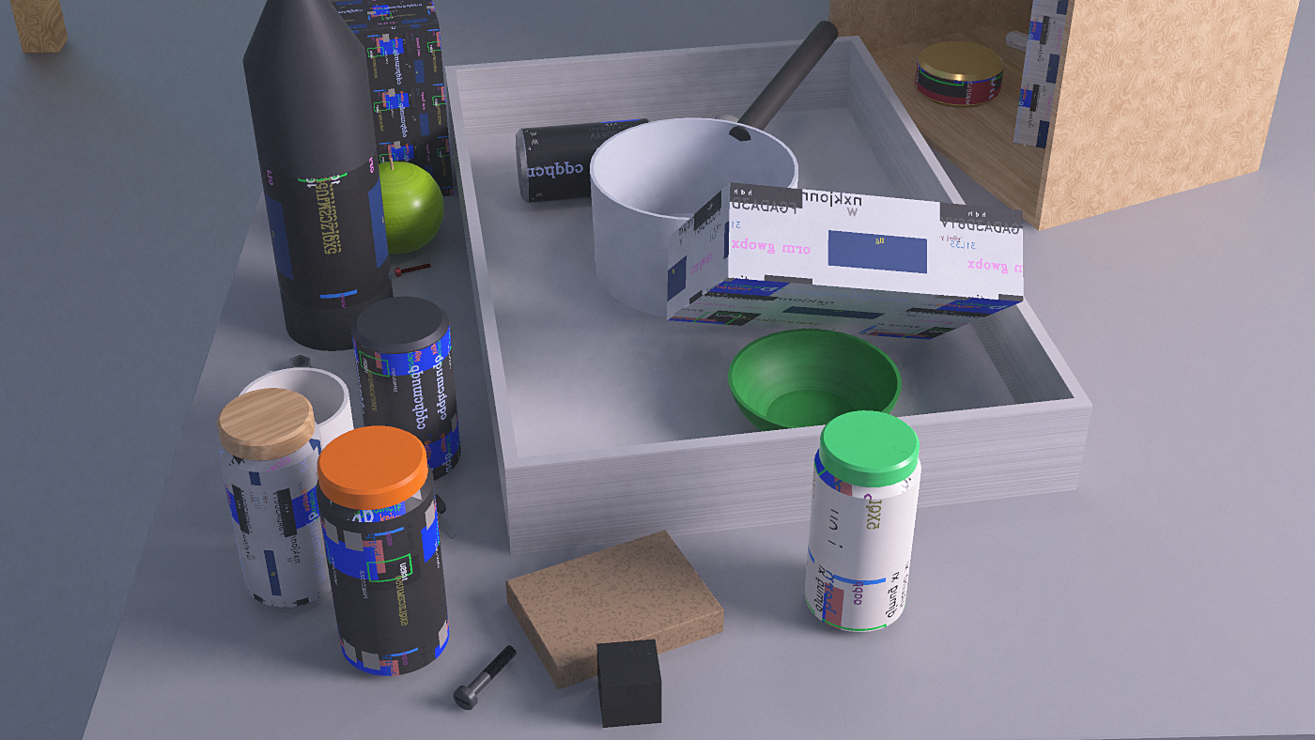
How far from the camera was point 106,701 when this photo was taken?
1.00m

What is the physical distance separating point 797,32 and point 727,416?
690 mm

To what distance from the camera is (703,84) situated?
158.9 cm

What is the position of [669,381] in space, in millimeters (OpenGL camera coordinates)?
(9, -9, -1262)

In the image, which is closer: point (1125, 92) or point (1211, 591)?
point (1211, 591)

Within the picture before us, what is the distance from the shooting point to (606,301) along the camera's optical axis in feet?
4.43

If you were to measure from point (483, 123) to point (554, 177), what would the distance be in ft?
0.54

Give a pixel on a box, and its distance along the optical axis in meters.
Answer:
(612, 605), 1.041 meters

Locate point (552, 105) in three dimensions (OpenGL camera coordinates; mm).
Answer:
(-100, 253, -1576)

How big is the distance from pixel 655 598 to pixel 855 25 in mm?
845

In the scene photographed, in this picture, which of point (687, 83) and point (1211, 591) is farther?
point (687, 83)

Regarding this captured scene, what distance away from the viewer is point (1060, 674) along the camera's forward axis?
40.16 inches

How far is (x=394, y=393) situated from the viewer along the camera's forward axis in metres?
1.11

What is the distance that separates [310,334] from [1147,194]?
750mm

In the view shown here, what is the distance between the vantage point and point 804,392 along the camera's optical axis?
124.4cm

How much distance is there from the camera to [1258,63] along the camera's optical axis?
1455 millimetres

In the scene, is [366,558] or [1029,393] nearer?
[366,558]

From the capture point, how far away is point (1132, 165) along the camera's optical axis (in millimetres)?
1455
